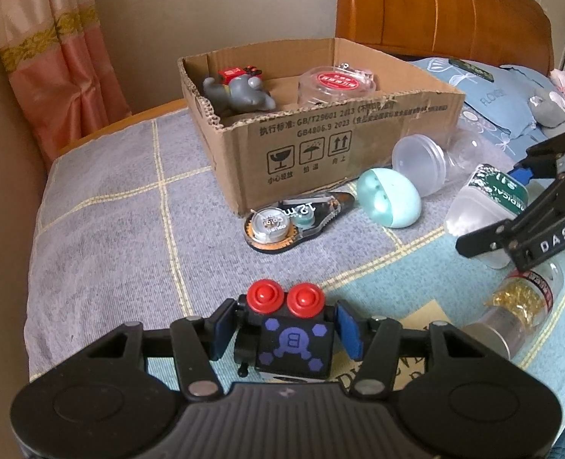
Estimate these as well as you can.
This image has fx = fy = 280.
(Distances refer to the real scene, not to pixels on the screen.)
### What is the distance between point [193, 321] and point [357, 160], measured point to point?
180 mm

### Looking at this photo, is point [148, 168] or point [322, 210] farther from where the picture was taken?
Point [148, 168]

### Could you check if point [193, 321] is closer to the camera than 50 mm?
No

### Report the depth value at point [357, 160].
222 mm

